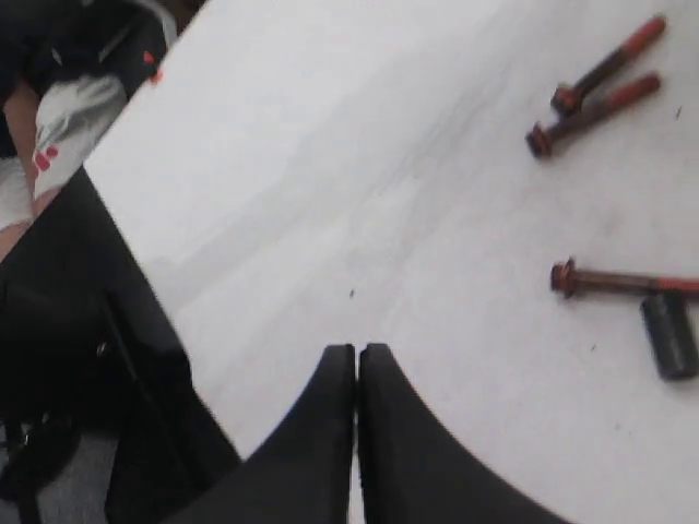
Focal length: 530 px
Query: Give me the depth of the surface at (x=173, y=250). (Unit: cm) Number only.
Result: 46.0
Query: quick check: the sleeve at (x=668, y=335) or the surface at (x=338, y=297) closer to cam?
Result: sleeve at (x=668, y=335)
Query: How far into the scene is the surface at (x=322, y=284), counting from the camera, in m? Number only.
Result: 0.357
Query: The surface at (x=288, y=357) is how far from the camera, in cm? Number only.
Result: 34.8
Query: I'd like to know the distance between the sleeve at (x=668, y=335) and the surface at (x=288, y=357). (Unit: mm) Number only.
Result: 215
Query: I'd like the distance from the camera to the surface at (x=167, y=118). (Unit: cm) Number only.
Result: 55.7
